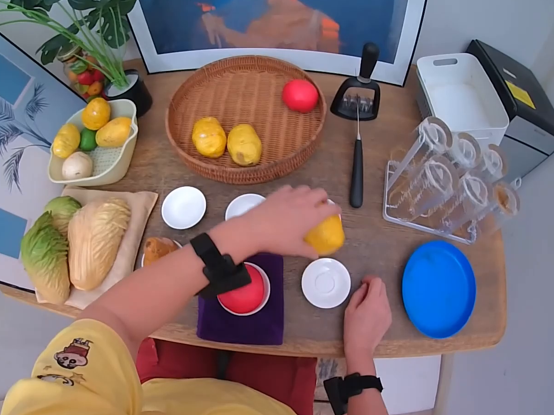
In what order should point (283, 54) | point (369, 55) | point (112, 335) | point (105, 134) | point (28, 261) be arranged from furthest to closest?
point (283, 54) → point (105, 134) → point (369, 55) → point (28, 261) → point (112, 335)

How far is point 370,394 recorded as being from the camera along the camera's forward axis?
12.96 inches

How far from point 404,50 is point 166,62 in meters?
0.603

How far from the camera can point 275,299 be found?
443mm

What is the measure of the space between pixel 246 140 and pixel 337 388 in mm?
461

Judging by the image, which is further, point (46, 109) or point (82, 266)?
point (46, 109)

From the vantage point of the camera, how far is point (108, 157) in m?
0.572

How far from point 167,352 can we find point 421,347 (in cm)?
49.9

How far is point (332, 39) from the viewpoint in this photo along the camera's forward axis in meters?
0.580

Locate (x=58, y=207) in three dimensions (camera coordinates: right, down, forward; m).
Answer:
(-0.419, -0.014, 0.430)

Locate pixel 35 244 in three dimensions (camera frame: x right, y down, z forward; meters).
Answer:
(-0.392, 0.049, 0.335)

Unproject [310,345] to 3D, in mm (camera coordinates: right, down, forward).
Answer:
(61, 226, 429)

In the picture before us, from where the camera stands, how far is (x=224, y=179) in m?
0.524

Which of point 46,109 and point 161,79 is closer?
point 46,109

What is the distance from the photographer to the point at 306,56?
0.626m

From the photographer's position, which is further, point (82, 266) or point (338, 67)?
point (338, 67)

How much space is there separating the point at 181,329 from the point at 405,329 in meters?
0.402

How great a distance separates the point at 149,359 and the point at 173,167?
0.404 meters

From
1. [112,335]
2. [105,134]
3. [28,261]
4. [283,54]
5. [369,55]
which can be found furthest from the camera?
[283,54]

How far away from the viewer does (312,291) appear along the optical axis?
45.3 centimetres

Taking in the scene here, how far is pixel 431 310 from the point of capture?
17.22 inches

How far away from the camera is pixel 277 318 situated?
436 millimetres

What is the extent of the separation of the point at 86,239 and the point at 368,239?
504mm
